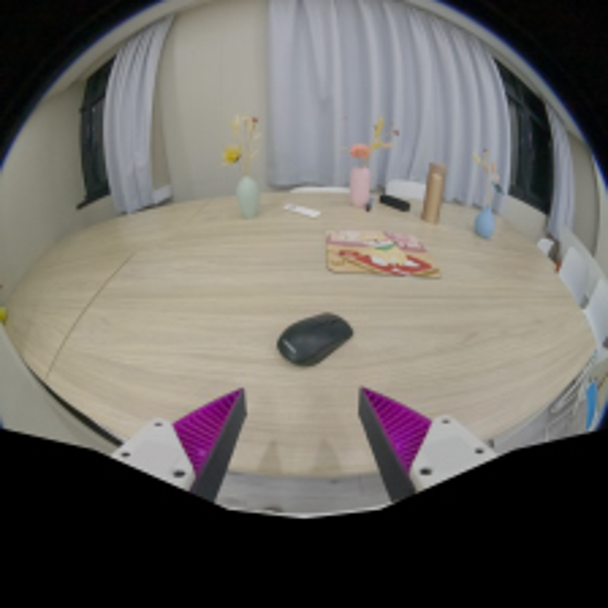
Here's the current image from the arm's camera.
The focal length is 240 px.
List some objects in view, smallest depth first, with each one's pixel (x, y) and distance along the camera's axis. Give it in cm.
black computer mouse: [310, 340]; 30.1 cm
colorful mouse pad: [384, 253]; 51.8 cm
yellow flower: [232, 153]; 55.4 cm
blue vase: [484, 221]; 60.8 cm
pink flower: [359, 150]; 61.7 cm
light green vase: [248, 194]; 63.7 cm
brown cylindrical bottle: [432, 196]; 64.3 cm
pink vase: [359, 180]; 70.7 cm
white chair: [397, 188]; 123.9 cm

